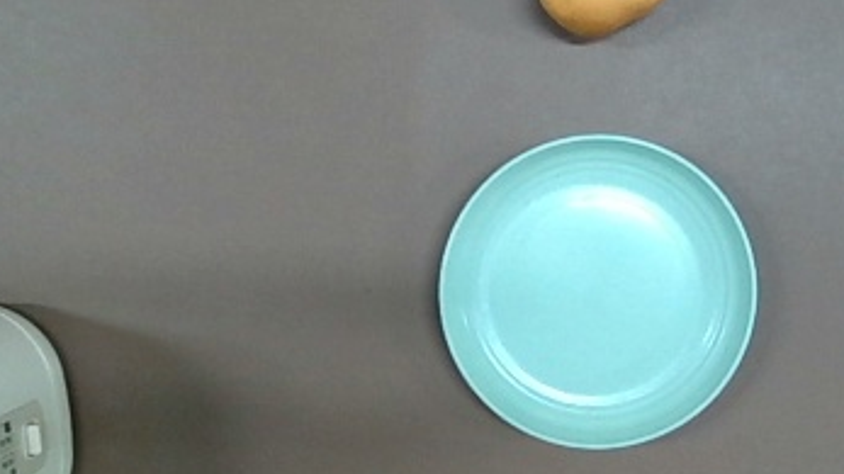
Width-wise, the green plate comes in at 20 cm.
